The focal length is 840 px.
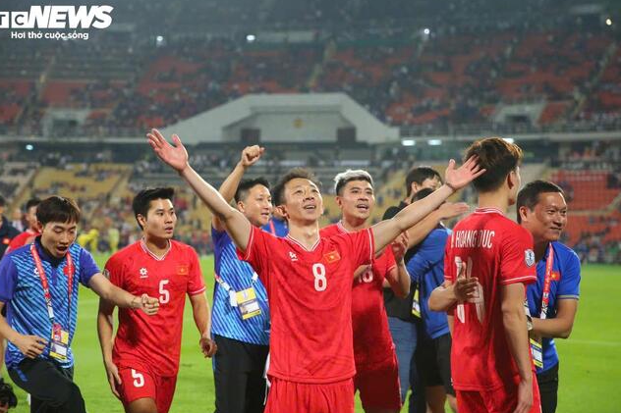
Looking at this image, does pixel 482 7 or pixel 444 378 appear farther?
pixel 482 7

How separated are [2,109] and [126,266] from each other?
59.6 meters

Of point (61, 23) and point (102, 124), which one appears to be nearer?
point (61, 23)

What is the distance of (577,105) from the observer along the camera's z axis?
178 ft

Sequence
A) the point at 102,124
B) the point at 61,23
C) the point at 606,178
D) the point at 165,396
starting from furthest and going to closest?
1. the point at 102,124
2. the point at 606,178
3. the point at 61,23
4. the point at 165,396

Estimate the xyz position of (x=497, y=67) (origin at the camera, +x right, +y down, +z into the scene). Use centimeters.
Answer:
(1329, -990, 5961)

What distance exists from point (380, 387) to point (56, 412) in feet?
7.48

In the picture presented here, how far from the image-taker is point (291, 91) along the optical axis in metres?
61.1

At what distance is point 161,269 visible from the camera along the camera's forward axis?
251 inches

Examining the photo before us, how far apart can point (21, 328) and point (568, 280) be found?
12.3 feet

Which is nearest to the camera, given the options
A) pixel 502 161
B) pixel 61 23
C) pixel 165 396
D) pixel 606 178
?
pixel 502 161

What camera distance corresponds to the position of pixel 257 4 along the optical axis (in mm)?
70139

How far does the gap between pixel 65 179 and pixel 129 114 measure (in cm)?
735

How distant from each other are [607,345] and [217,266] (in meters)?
10.9

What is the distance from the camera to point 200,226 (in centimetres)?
4984

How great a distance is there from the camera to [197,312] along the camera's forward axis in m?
6.61

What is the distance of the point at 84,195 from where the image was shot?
181ft

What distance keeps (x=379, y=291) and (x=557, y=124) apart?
48045mm

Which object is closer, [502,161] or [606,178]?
[502,161]

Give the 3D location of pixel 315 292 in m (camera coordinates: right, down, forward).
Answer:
(0.03, 0.49, 4.76)

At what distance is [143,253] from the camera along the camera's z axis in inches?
252

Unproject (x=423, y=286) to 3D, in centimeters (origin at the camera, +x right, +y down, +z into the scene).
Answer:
(97, 69, 719)

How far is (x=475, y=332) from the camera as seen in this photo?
188 inches
